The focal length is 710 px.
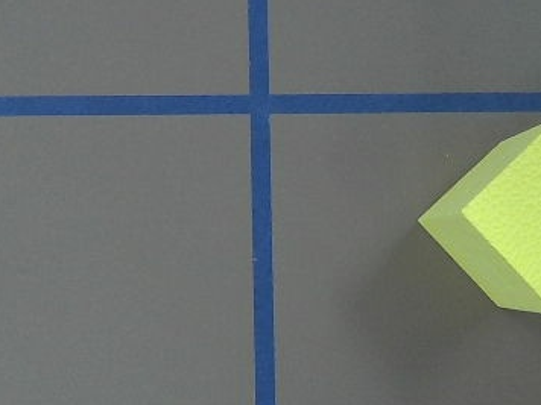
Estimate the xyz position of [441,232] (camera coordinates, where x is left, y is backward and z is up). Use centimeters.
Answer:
(-8.3, -34.6, -1.5)

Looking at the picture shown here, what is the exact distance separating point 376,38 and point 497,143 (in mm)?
83

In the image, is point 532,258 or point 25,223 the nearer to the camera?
point 532,258

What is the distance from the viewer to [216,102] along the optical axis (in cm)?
35.8

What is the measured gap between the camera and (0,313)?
342 mm

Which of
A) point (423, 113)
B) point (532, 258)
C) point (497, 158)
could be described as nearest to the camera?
point (532, 258)

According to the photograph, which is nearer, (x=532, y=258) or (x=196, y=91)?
(x=532, y=258)

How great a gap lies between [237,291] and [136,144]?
9.0cm

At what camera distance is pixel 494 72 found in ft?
1.223

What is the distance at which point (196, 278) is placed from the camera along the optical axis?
1.155ft

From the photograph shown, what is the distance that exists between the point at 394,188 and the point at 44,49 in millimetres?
191

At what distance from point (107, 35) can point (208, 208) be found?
10.2 cm

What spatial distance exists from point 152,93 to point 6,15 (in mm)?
83

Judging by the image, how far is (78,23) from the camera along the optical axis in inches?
13.94

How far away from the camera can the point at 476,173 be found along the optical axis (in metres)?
0.347

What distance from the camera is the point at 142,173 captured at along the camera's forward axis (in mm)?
353

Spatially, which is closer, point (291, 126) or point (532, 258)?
point (532, 258)

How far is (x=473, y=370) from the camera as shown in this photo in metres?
0.362

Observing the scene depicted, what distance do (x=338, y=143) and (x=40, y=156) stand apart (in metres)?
0.150

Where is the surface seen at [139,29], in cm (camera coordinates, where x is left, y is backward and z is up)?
(6.7, -35.7, 8.8)

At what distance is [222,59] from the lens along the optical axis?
36.0cm

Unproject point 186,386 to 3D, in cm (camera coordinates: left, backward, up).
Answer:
(4.2, -34.8, -9.2)

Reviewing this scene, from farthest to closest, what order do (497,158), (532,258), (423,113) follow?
(423,113) > (497,158) > (532,258)
